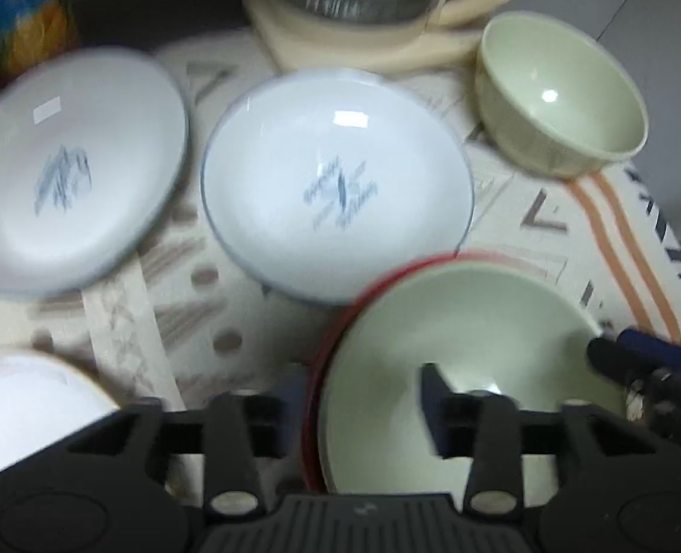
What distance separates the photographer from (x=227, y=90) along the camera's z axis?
316 millimetres

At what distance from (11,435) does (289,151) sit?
265mm

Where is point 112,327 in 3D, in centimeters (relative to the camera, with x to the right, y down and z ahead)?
(-14.1, 3.2, 24.7)

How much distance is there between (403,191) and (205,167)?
0.133 meters

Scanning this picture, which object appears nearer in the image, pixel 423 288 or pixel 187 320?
pixel 423 288

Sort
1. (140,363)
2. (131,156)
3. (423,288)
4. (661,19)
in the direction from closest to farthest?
1. (423,288)
2. (140,363)
3. (131,156)
4. (661,19)

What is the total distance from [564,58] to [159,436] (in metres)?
0.391

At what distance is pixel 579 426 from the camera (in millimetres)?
77

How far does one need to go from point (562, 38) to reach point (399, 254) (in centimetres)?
24.1

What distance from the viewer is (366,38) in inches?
11.85

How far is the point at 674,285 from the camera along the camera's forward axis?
30.6 cm

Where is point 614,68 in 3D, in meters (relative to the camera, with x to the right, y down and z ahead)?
(0.229, -0.175, 0.289)

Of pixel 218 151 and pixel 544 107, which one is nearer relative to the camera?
pixel 218 151

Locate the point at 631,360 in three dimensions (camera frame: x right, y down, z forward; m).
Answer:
(0.127, 0.038, 0.162)

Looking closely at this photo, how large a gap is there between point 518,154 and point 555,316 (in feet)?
0.493

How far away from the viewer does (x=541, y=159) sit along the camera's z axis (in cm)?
28.5

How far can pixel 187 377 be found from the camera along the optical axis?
24.2cm

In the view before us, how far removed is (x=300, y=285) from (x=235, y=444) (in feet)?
0.620

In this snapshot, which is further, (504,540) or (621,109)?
(621,109)

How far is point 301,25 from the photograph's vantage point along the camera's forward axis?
302mm

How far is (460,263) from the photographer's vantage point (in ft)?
0.623

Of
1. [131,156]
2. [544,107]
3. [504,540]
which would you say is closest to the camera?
[504,540]

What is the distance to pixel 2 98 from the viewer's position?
25.4 cm
